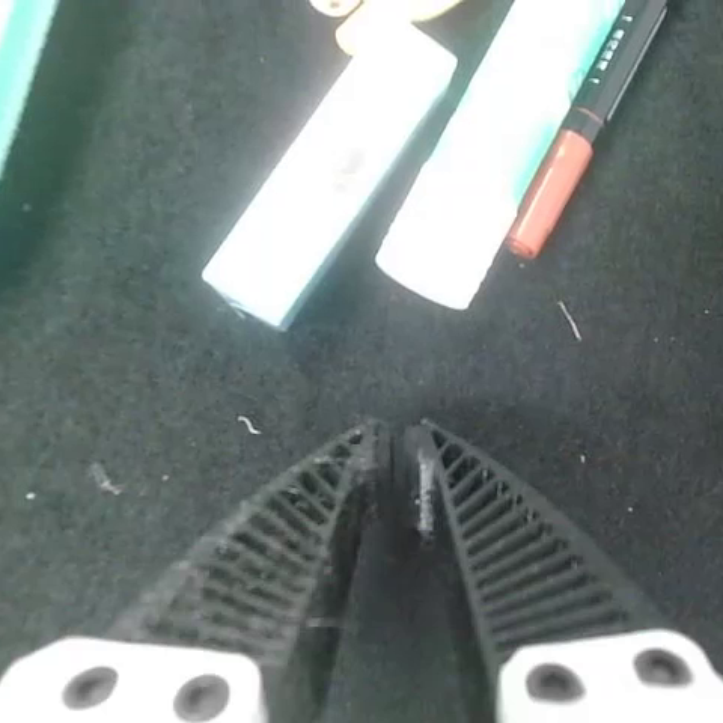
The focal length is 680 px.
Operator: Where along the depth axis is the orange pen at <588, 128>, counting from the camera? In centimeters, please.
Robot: 14.4 cm
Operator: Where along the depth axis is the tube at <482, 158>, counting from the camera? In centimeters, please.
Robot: 13.1 cm
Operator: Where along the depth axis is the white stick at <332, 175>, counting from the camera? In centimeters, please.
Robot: 12.6 cm
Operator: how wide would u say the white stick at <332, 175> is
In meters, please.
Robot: 0.017 m
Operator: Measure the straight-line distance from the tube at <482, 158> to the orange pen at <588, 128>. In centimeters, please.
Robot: 2.8 cm
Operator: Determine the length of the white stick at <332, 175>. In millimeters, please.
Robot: 63 mm
